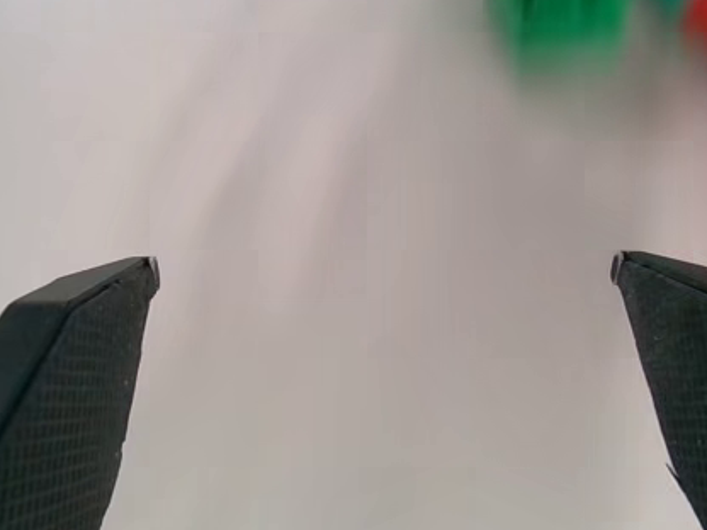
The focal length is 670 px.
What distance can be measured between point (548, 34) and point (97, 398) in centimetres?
16.6

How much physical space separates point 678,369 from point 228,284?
0.120 m

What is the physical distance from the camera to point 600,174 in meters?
0.188

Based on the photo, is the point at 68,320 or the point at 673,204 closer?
the point at 68,320

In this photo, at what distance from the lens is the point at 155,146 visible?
7.83 inches

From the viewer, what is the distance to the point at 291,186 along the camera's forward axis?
0.630 ft

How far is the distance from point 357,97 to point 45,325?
148 mm

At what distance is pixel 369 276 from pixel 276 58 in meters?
0.081

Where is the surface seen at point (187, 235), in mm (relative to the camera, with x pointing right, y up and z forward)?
(-46, 8, 186)

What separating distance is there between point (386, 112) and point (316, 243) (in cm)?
4.8

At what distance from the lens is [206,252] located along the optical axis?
0.603ft

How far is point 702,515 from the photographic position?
0.264 feet

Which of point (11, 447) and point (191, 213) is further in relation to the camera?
point (191, 213)

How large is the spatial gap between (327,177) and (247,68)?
1.91 inches

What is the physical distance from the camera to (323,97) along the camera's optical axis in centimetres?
20.4

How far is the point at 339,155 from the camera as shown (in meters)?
0.196

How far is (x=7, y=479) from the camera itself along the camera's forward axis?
0.200 feet

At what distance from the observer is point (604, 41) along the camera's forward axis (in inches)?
7.80

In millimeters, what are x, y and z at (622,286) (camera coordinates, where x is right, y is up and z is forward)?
(42, -3, 104)

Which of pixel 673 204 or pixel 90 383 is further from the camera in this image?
pixel 673 204

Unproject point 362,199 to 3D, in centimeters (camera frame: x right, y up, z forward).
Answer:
(0.3, 1.9, 18.9)
